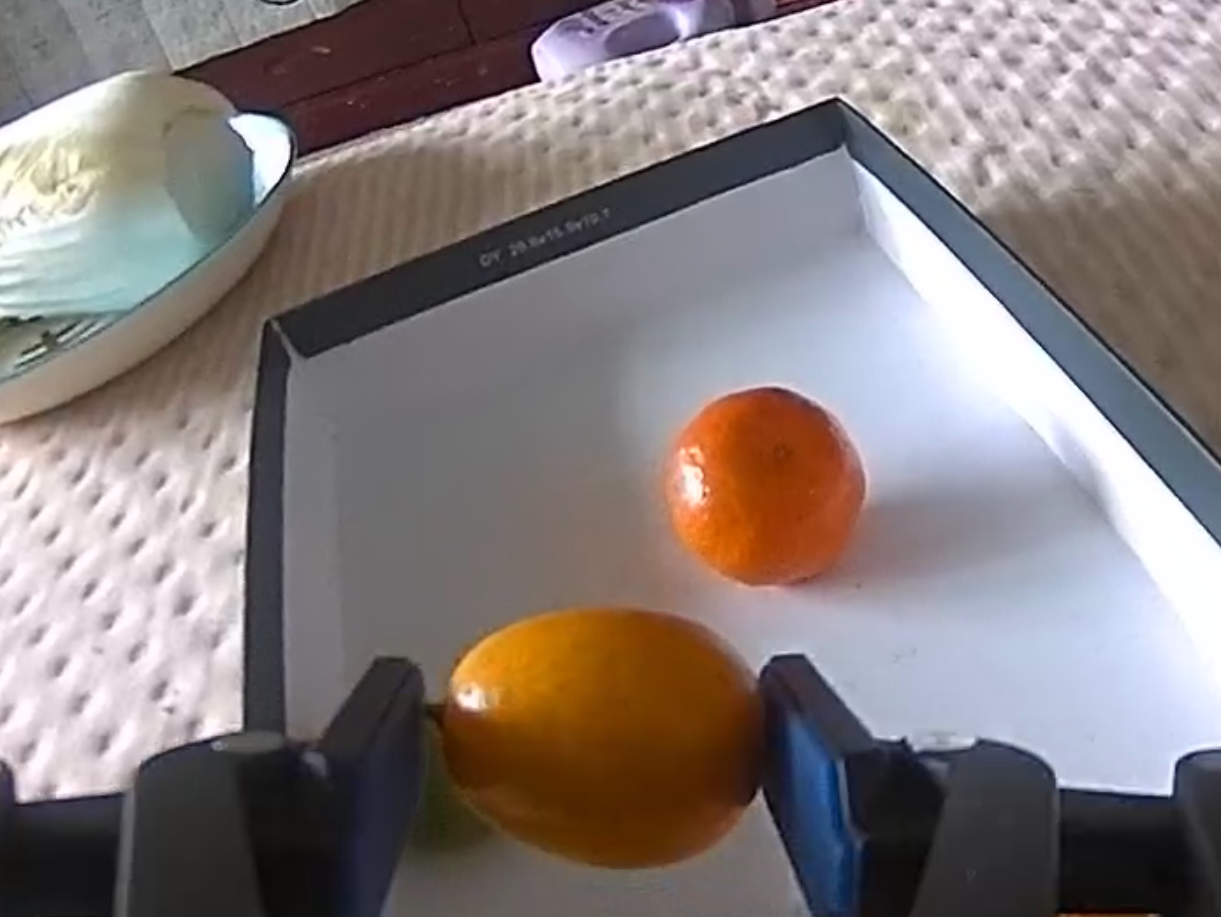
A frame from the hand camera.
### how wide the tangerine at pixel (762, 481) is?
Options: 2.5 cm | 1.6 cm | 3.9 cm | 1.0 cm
3.9 cm

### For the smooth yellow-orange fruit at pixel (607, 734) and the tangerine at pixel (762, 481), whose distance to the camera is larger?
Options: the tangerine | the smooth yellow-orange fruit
the tangerine

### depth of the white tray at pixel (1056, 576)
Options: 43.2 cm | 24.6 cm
24.6 cm

